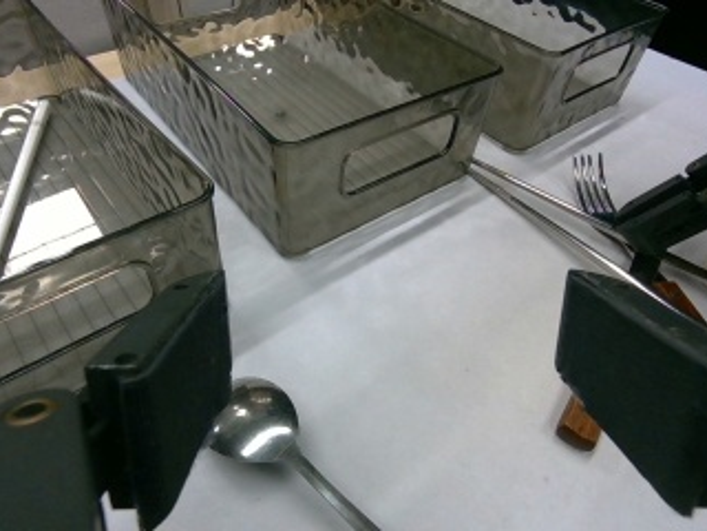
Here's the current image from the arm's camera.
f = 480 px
Q1. Which is the more faraway one, the spoon at (255, 425) or the surface at (343, 271)?
A1. surface at (343, 271)

Q2. What is the depth value of the surface at (89, 251) (cm)?
A2. 16.4

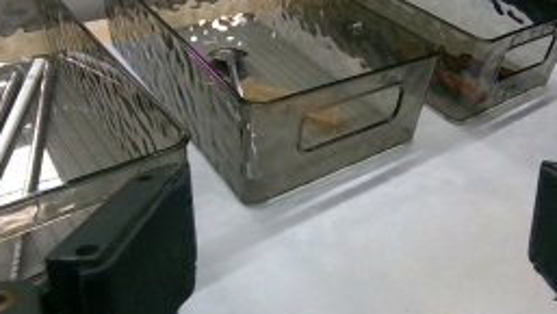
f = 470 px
Q3. Which is the more faraway one, the surface at (131, 276) or the surface at (254, 226)?
A3. surface at (254, 226)

Q4. What is the depth value of the bins at (285, 144) (cm)?
A4. 27.5

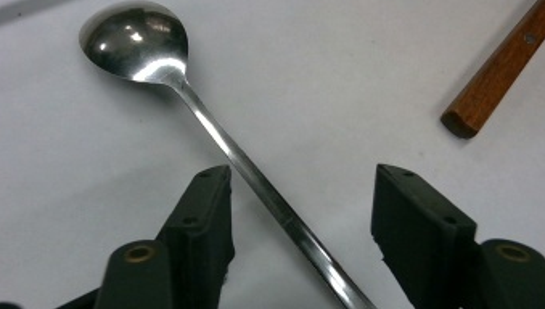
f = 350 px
Q5. What is the depth value of the spoon at (177, 71) (cm)?
A5. 13.4

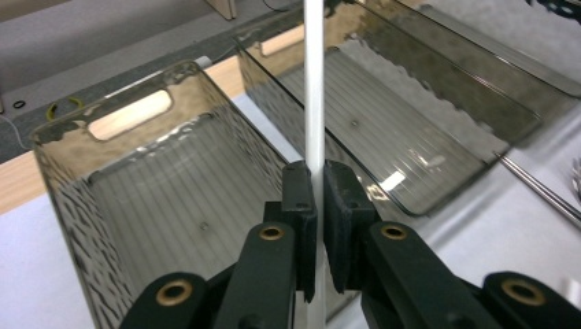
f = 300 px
Q6. What is the depth value of the white stick at (314, 88) (cm)?
A6. 9.1

